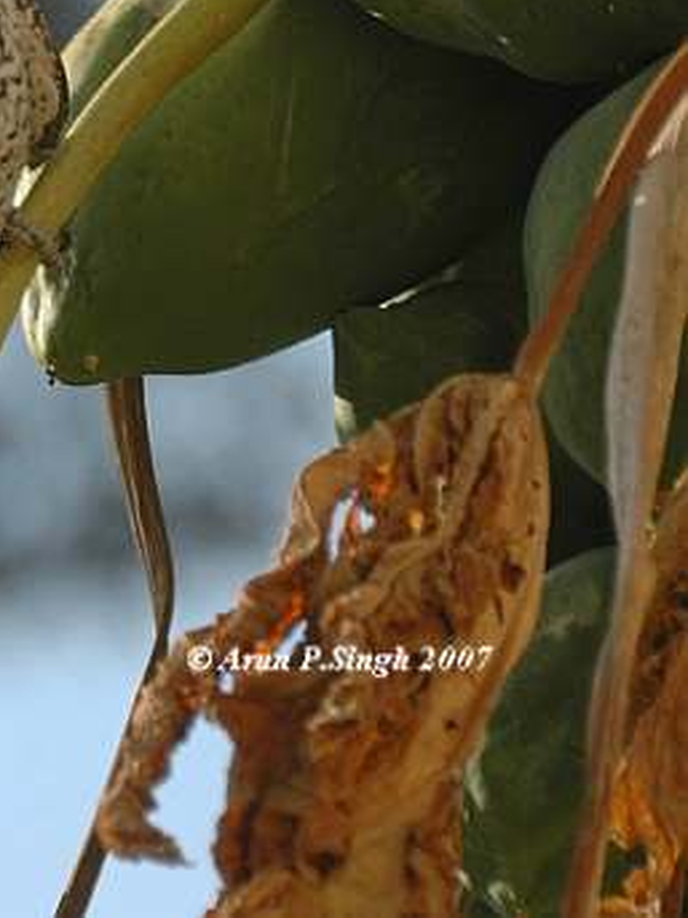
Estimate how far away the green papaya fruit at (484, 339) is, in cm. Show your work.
Edge pixels: (460, 259), (552, 566)
Physical span: about 11.6 cm
Span in pixels = sqrt((552 - 460)^2 + (566 - 259)^2) = 320 px
Focal length: about 31520 px
Distance from the camera = focal length * physical span / span in pixels = 31520 * 11.6 / 320 = 1142.6 cm
